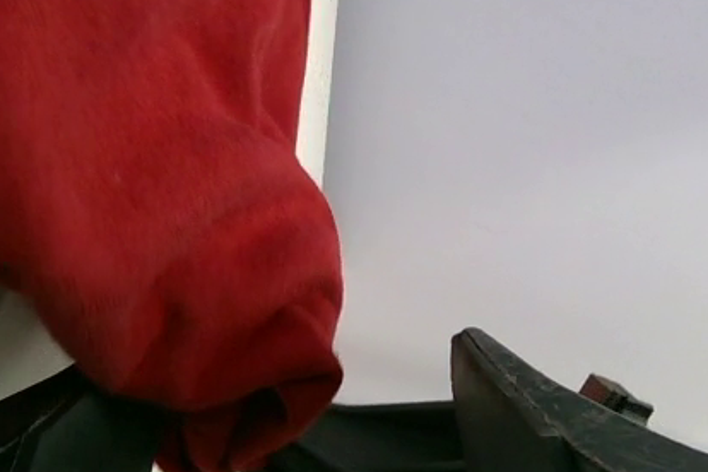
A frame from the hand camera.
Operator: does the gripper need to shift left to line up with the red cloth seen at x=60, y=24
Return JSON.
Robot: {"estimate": true}
